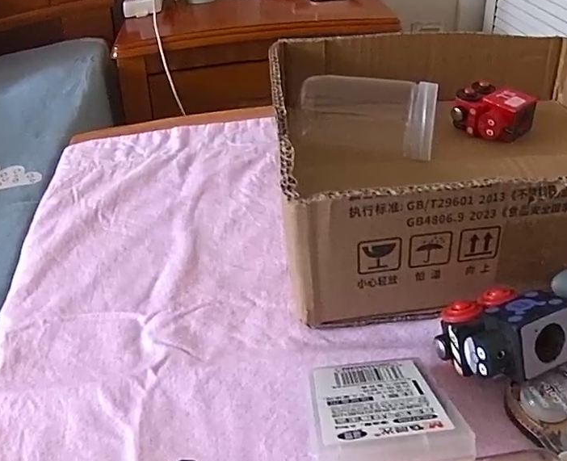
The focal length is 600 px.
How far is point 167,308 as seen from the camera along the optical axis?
31.8cm

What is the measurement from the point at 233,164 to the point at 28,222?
0.266m

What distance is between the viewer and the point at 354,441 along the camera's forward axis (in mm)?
189

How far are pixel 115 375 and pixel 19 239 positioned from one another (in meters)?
0.332

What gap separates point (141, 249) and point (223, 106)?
2.270ft

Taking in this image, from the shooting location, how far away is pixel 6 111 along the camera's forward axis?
81.2 centimetres

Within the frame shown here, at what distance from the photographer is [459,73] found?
48.1 cm

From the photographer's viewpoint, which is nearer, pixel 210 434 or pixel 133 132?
pixel 210 434

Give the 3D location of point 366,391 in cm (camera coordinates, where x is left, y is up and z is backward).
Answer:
(-3.2, -6.4, -23.1)

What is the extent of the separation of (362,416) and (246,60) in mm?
856

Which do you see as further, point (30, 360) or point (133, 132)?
point (133, 132)

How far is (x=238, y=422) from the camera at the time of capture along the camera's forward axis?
0.844 feet

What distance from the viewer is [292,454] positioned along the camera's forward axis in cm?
24.1

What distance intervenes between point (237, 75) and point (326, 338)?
77.4 centimetres

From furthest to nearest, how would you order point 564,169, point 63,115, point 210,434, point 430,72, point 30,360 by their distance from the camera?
point 63,115
point 430,72
point 564,169
point 30,360
point 210,434

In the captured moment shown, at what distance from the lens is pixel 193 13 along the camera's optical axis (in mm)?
1046

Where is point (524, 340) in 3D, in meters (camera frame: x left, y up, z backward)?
(-0.099, -0.044, -0.231)

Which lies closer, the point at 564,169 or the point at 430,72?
the point at 564,169

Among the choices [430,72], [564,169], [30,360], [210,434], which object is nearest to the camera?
[210,434]

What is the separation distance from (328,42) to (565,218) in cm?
25.9

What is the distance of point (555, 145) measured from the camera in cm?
41.6

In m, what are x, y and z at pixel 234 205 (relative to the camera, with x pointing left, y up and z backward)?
(0.033, 0.017, -0.400)

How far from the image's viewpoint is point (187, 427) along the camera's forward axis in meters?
0.257
